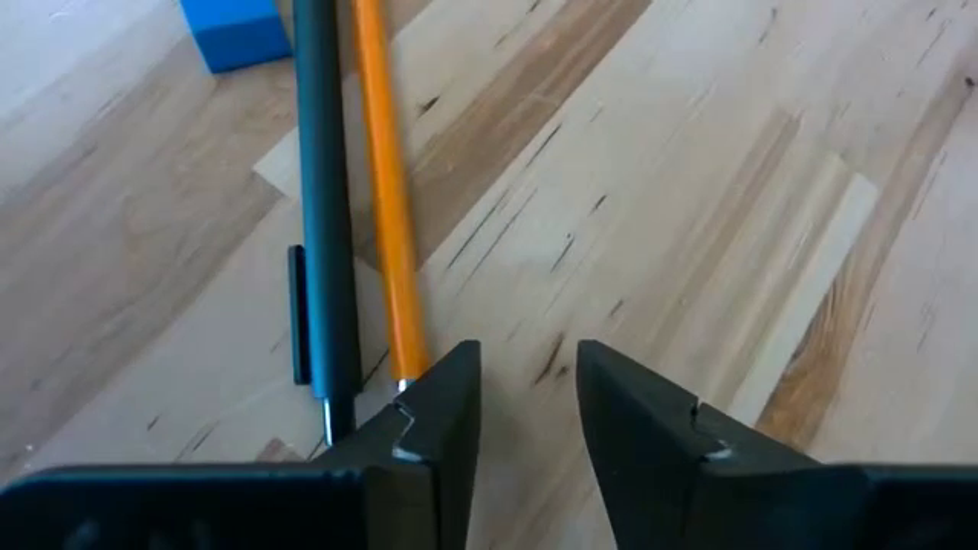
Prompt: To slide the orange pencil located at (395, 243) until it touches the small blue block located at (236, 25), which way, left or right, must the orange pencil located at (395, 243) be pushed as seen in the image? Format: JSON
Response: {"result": "left"}

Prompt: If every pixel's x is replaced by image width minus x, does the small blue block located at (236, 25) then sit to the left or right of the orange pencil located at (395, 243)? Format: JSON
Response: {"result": "right"}

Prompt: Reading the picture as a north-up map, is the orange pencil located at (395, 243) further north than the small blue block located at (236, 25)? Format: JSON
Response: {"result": "no"}

